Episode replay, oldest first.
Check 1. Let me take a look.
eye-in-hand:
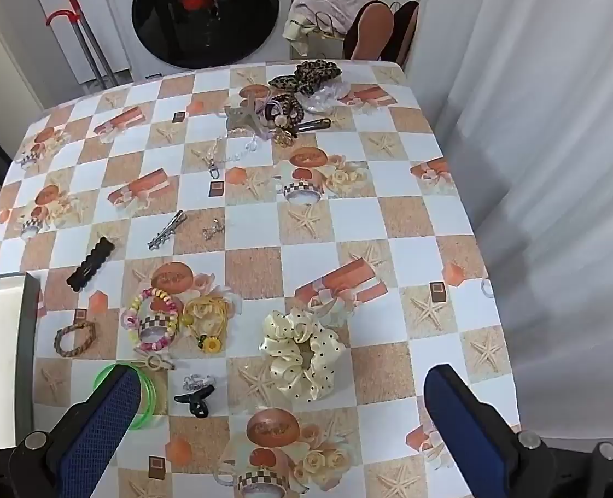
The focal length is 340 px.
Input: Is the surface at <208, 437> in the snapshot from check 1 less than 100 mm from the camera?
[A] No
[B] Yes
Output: [A] No
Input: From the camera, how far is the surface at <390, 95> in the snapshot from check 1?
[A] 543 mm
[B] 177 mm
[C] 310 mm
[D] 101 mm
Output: [A] 543 mm
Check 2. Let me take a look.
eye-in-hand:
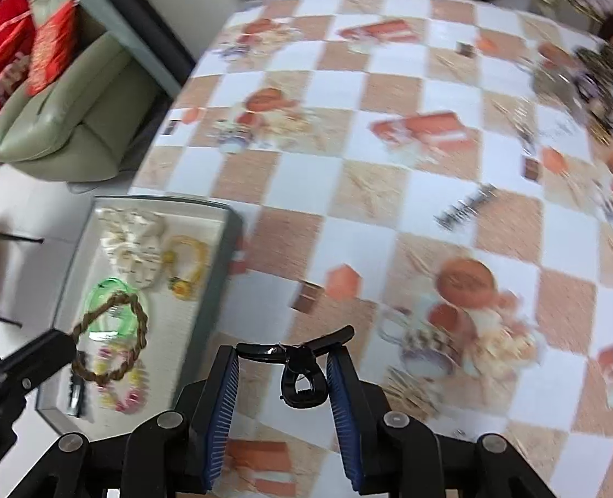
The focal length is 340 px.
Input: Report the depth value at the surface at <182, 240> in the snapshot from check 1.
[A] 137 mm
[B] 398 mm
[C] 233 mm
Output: [B] 398 mm
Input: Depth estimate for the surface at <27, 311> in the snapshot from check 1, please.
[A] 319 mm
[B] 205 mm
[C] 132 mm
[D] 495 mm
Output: [A] 319 mm
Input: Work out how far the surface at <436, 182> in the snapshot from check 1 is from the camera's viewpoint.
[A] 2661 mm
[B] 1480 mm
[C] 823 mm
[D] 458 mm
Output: [D] 458 mm
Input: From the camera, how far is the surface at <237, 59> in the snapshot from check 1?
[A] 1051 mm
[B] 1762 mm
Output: [A] 1051 mm
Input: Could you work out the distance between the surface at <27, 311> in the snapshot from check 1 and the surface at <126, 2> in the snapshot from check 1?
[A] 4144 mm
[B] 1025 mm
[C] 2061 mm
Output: [B] 1025 mm
